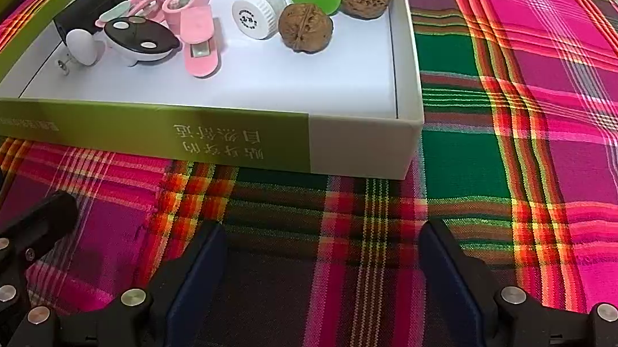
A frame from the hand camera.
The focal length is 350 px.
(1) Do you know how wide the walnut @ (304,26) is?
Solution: 3 cm
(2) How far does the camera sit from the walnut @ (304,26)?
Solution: 17 cm
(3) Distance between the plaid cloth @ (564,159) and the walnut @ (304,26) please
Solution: 15 cm
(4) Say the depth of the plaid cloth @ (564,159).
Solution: 14 cm
